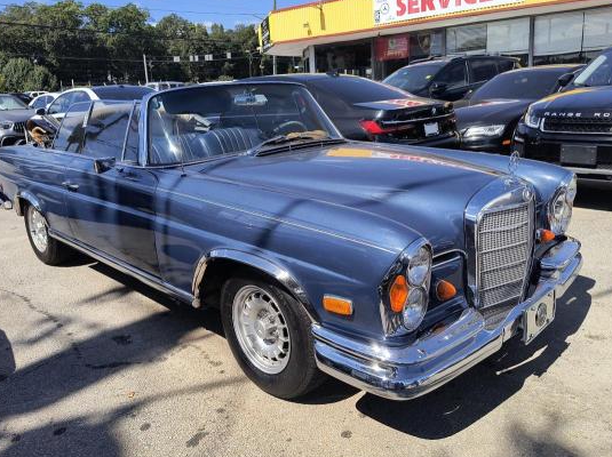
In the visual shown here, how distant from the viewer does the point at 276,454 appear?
101 inches

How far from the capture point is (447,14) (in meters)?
19.2

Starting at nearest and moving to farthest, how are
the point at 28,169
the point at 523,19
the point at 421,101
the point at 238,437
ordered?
the point at 238,437 < the point at 28,169 < the point at 421,101 < the point at 523,19

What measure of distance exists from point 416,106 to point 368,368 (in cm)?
475

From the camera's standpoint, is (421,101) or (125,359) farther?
(421,101)

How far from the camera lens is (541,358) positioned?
10.6 feet

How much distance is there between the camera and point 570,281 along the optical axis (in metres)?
3.13

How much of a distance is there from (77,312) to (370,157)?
2532mm

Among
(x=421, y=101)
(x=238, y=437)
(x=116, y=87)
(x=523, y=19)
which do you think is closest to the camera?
(x=238, y=437)

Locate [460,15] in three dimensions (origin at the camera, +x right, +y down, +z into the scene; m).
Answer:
(5.37, -7.42, 18.99)

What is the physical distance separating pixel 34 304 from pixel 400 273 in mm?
3374

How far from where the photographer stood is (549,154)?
6.07m

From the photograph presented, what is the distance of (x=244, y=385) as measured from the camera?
313 centimetres

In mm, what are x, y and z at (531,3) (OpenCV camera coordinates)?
(7157, -7143, 17361)

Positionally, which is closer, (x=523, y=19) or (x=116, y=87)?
(x=116, y=87)

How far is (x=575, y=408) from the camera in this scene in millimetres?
2783

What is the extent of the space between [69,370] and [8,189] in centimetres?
295

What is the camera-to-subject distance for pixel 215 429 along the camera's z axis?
2.77 metres

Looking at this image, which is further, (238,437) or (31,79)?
(31,79)

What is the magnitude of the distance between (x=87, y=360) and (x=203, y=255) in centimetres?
120

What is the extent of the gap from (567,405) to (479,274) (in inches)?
33.2

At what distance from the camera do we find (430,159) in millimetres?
3419

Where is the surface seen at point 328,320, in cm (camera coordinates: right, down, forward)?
(10, 40, 244)
